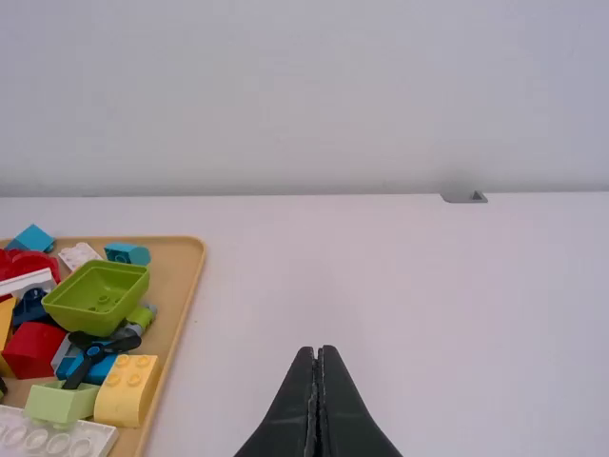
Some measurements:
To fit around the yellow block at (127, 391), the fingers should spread 3.6 cm.
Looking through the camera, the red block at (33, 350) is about 28.7 cm away.
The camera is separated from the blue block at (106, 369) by 28.1 cm.
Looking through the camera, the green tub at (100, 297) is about 33.6 cm away.
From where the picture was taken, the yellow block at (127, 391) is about 26.6 cm away.
